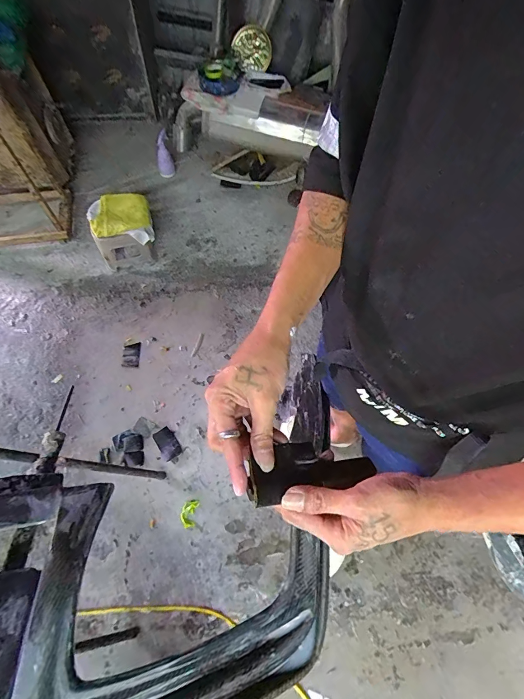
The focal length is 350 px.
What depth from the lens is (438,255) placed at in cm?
26.6

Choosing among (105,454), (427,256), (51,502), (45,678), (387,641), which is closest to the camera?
(427,256)

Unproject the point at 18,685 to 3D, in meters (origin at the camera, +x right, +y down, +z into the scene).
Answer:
(-0.266, 0.366, 0.386)

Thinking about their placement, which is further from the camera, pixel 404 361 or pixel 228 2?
pixel 228 2

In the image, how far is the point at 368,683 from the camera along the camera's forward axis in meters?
1.07

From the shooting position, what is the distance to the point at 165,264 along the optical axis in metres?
1.64

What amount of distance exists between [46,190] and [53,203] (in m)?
0.06

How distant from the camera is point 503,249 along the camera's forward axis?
220 mm

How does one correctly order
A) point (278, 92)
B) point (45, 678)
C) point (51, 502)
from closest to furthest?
point (45, 678) < point (51, 502) < point (278, 92)

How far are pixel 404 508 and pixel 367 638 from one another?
1.14 meters

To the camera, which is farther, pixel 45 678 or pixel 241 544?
pixel 241 544

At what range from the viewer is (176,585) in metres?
1.16

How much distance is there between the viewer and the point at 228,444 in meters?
0.32

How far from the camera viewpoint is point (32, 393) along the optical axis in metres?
1.45

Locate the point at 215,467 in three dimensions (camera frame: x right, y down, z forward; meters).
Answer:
(-0.174, 0.440, 1.316)

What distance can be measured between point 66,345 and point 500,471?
1.61 m

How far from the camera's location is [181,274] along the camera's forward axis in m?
1.62

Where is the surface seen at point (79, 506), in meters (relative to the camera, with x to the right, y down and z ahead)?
(-0.249, 0.214, 0.484)

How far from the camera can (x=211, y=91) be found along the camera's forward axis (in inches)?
56.58

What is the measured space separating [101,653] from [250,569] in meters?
0.50

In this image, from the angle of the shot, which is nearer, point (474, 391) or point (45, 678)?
point (474, 391)

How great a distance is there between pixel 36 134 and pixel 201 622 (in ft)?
6.83

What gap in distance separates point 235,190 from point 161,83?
0.53 metres
